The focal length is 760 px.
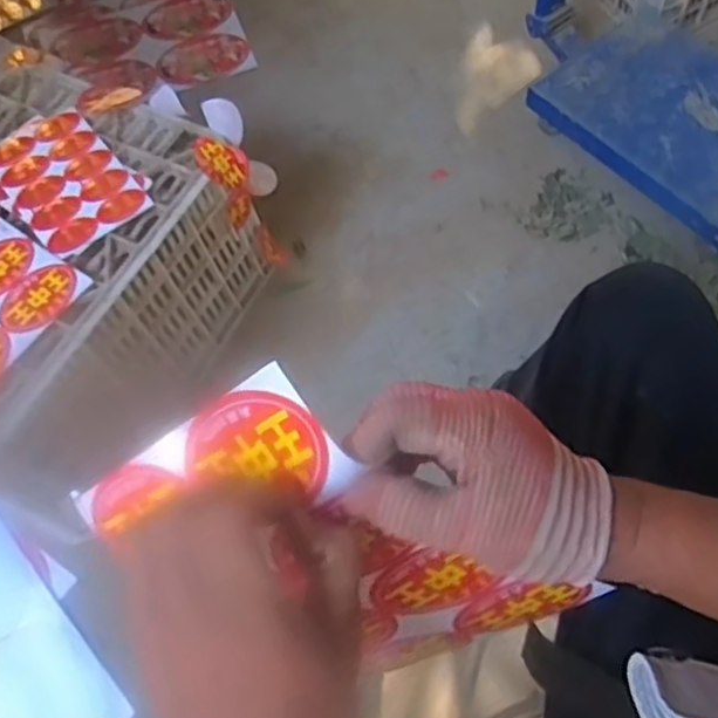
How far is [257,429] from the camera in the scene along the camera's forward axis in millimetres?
355

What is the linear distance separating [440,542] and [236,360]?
79.9 centimetres

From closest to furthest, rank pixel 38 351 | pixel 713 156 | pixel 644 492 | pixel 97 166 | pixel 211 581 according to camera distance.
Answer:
pixel 211 581, pixel 644 492, pixel 38 351, pixel 97 166, pixel 713 156

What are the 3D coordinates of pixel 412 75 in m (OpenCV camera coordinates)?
(0.095, -0.505, 1.295)

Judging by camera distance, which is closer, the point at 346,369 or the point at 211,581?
the point at 211,581

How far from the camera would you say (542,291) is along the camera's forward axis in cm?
109.5

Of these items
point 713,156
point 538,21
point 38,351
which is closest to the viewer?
point 38,351

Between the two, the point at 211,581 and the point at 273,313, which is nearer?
the point at 211,581

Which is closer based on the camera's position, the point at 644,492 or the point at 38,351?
the point at 644,492

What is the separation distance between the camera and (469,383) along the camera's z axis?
1.07 metres

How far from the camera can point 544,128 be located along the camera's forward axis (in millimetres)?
1205

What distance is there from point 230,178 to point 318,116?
0.39m

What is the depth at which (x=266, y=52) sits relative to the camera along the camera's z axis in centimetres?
136.1

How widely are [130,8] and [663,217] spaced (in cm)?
105.8

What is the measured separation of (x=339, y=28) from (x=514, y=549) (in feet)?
4.13

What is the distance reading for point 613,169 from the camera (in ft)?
3.68

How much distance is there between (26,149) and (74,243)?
0.17 m

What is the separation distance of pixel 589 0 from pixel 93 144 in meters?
0.96

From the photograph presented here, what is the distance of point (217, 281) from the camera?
1061mm

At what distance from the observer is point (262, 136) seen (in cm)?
126.2

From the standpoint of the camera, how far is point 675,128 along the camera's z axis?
3.567 ft

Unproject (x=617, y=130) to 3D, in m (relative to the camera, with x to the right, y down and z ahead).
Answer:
(0.399, -0.351, 1.096)

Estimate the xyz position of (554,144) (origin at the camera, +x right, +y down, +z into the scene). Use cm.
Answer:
(32.5, -35.7, 120.0)
